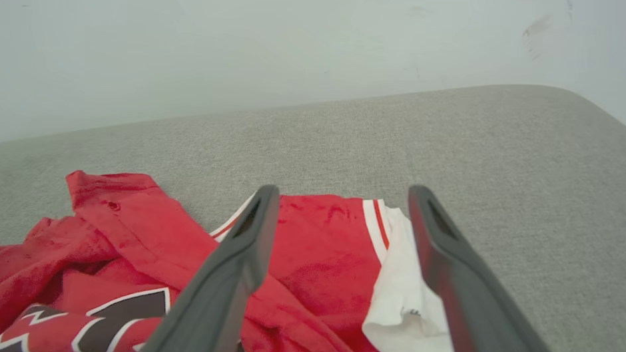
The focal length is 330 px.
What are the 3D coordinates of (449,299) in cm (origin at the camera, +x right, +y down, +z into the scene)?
(3.2, 2.9, 7.3)

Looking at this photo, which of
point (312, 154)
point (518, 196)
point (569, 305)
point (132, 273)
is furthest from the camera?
point (312, 154)

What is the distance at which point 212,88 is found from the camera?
0.623m

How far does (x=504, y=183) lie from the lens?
26.8cm

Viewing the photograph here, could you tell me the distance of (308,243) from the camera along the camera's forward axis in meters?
0.232

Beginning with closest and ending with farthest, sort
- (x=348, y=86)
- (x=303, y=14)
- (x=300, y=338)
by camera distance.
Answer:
(x=300, y=338) < (x=303, y=14) < (x=348, y=86)

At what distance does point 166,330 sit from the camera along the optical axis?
64 mm

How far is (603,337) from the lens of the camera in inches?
6.57

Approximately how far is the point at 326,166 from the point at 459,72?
1.340 ft

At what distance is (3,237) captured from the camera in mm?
306

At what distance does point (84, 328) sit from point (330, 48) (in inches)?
20.62

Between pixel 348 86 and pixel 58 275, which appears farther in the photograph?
pixel 348 86

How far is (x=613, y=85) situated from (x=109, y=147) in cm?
85.8

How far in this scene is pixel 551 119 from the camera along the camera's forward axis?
0.338 metres

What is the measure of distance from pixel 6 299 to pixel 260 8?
19.42 inches

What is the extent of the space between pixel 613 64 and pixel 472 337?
75.3 centimetres

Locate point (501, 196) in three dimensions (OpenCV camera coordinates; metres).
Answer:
(0.155, 0.017, 0.256)

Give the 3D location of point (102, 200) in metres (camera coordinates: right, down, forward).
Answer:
(-0.160, 0.019, 0.258)

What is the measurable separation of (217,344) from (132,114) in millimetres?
706

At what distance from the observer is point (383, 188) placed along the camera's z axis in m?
0.280

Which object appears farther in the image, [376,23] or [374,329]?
[376,23]

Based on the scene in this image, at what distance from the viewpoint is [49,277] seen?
0.217m
